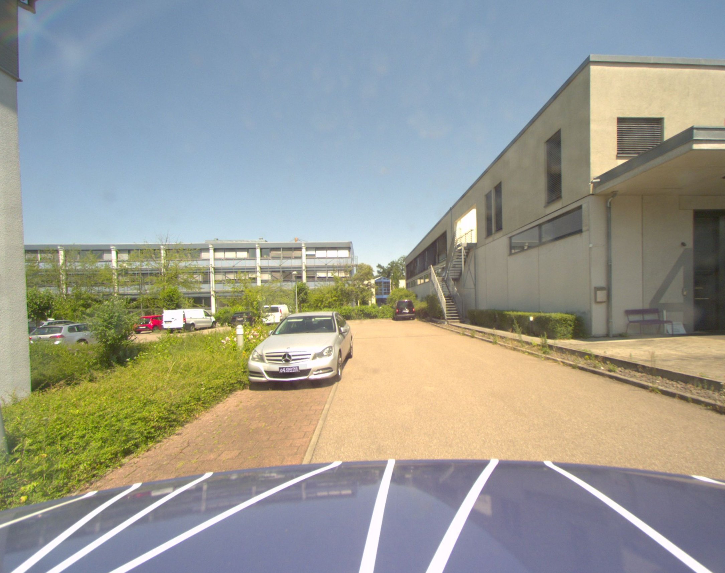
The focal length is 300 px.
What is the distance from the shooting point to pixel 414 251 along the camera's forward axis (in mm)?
45545

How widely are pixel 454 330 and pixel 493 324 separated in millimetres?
2629

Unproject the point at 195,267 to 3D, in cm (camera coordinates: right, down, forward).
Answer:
(-2151, -231, 4240)

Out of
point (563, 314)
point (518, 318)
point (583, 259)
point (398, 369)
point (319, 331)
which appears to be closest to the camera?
point (398, 369)

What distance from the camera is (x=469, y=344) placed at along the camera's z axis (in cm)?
1168

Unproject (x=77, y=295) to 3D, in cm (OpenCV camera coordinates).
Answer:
(-2757, 103, 3267)

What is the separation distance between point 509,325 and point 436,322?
364 inches

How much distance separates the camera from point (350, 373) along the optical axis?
757 cm

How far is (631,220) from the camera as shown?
30.6 feet

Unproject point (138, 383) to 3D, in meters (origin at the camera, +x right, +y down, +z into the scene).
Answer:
(-3.93, 1.73, 5.70)

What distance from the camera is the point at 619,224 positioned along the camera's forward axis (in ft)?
30.7

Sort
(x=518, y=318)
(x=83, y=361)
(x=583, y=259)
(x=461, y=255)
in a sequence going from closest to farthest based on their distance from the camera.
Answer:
(x=583, y=259)
(x=518, y=318)
(x=83, y=361)
(x=461, y=255)

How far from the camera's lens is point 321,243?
4245cm

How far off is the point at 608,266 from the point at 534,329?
3104 mm

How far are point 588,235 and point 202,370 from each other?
11.7 m

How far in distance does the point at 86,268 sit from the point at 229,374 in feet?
157

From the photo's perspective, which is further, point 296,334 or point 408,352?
point 408,352

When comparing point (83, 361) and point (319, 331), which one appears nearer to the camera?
point (319, 331)

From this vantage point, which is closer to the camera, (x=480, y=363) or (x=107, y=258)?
(x=480, y=363)

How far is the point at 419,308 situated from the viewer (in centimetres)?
2688

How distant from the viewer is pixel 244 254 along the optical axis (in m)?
42.9

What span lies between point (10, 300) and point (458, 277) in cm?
2260

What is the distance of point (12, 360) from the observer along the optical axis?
6.63 meters
